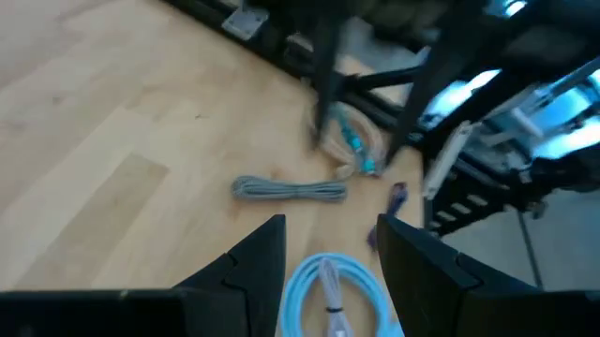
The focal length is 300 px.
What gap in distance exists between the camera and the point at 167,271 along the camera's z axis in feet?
0.984

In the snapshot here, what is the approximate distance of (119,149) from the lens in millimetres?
344

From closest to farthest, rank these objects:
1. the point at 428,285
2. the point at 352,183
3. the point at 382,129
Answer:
the point at 428,285
the point at 352,183
the point at 382,129

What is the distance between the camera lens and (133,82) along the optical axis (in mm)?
402

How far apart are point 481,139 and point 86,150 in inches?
90.29

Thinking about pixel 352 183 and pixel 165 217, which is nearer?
pixel 165 217

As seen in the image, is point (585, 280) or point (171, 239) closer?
point (171, 239)

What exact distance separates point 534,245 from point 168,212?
2710 mm

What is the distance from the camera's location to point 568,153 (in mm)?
585

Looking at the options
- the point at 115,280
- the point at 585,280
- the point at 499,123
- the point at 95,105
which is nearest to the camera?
the point at 115,280

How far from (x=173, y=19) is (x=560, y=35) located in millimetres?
536

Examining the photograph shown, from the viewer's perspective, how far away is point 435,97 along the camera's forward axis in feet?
0.446

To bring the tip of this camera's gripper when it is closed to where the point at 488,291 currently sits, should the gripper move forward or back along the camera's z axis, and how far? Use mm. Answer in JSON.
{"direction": "back", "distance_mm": 53}

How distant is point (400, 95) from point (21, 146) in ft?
2.121

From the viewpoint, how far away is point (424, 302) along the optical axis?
73 millimetres

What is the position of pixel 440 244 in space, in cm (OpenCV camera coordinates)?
(3.6, 1.9, 7.9)

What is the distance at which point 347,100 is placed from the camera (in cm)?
57.9

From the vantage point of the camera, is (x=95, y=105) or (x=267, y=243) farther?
(x=95, y=105)

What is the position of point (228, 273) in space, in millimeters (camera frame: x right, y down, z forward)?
(-16, 22, 64)

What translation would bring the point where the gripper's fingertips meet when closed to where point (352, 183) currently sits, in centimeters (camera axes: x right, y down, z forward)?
(7.0, 0.0, 37.1)

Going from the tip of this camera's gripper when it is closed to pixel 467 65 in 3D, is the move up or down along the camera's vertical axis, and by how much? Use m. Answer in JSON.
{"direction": "up", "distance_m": 0.067}

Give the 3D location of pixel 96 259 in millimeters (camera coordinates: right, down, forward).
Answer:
(-191, 82, 278)

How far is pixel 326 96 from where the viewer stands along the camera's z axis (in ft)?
0.467

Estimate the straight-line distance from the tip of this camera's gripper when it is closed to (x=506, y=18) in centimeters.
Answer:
12.7

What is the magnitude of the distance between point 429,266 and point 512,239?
2640mm

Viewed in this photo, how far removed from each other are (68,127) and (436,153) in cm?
57.7

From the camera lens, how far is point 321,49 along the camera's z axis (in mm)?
139
